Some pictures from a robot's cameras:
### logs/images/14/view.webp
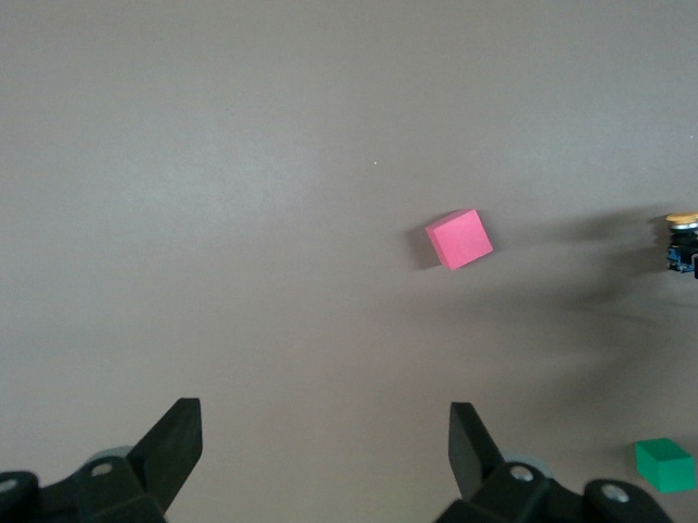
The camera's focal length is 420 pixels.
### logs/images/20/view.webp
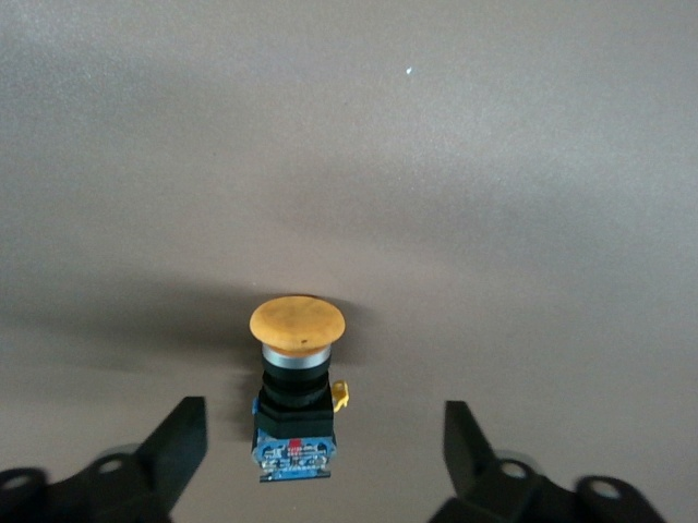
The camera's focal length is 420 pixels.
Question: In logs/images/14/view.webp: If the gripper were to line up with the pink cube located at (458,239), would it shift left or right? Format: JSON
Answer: {"value": "right"}

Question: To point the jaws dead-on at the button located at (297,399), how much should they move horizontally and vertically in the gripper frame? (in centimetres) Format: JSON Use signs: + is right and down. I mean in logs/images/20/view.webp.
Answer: {"right_cm": -1.3, "down_cm": -0.6}

